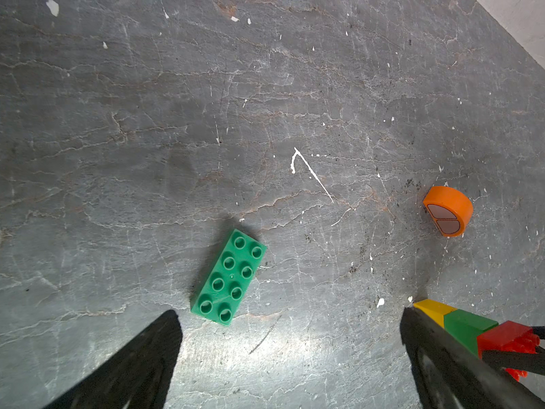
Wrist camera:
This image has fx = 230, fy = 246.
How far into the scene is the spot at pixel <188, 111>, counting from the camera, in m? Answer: 0.197
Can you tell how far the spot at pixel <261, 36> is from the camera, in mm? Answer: 223
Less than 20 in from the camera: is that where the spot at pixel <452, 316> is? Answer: yes
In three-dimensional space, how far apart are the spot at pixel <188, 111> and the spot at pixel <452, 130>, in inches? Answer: 15.0
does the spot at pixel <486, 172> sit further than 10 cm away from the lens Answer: yes
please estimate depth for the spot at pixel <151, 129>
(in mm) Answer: 187
